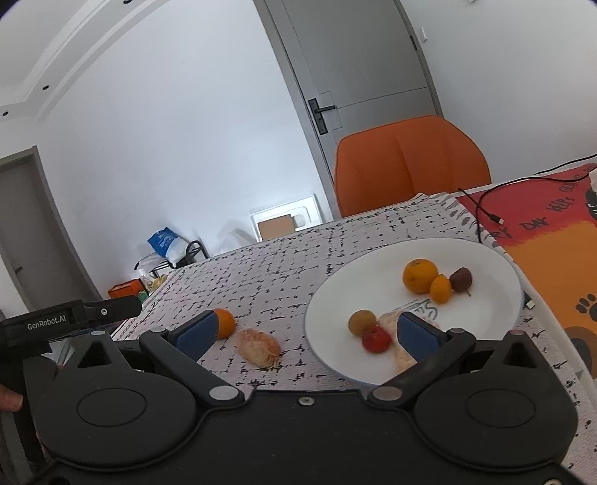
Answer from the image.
| true width of the red fruit near column 376, row 341 (millimeters) | 23 |
| measured depth of the white plate near column 369, row 283 (millimeters) | 308 |
